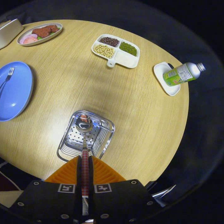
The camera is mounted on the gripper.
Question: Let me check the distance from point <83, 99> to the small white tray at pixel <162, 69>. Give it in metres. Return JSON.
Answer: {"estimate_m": 0.319}

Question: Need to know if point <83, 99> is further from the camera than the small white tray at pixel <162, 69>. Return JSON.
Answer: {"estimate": false}

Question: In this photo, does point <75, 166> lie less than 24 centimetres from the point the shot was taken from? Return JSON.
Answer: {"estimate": true}

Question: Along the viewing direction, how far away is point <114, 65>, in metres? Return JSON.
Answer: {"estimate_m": 0.278}

